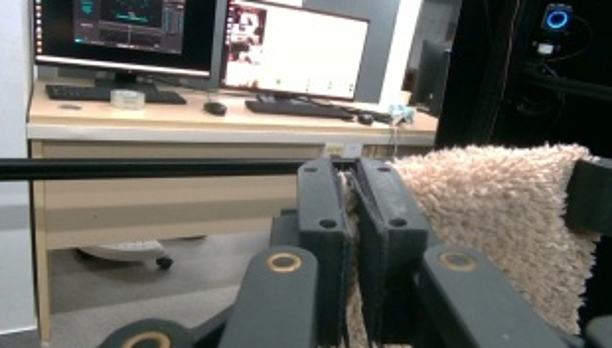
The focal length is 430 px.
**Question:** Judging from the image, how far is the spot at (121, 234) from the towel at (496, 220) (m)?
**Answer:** 1.39

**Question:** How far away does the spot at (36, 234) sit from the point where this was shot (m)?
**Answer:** 1.22

